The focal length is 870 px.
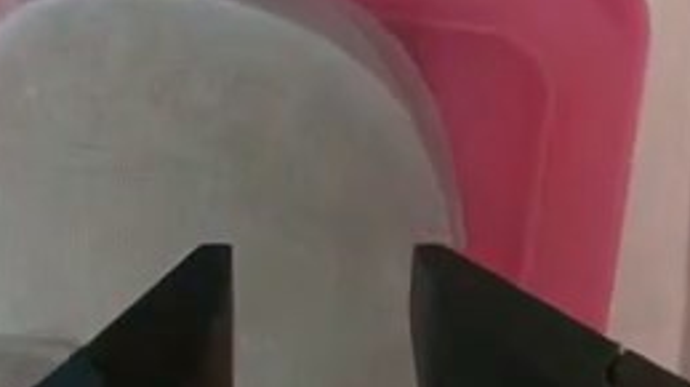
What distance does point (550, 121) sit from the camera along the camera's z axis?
0.784ft

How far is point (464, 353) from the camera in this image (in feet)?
0.285

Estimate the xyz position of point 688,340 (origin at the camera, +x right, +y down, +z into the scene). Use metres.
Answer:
(0.088, 0.037, 0.236)

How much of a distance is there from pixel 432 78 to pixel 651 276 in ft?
0.252

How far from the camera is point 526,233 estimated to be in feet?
0.784

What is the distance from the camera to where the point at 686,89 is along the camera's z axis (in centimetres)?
23.7

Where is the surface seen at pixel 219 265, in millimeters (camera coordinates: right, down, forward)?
(-15, 8, 99)

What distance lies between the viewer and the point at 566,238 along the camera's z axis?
23.8 cm

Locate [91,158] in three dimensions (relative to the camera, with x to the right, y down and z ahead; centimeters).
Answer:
(-5.1, -0.7, 16.7)

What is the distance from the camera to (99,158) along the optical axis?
0.549 feet

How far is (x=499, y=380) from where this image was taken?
0.260ft

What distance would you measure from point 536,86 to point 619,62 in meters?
0.022

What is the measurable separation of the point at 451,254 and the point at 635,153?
0.150m

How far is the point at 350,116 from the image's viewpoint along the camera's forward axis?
0.604 ft

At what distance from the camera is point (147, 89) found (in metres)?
0.172
